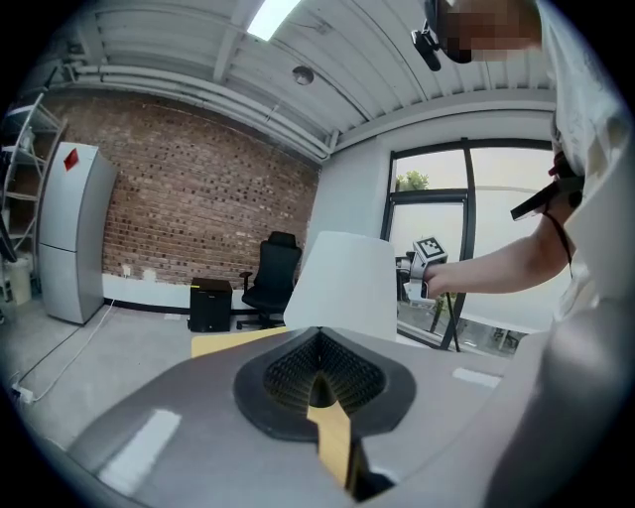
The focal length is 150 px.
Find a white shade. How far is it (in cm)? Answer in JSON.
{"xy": [347, 285], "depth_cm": 20.0}
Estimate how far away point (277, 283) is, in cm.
172.2
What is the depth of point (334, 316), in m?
0.190
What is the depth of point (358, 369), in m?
0.069
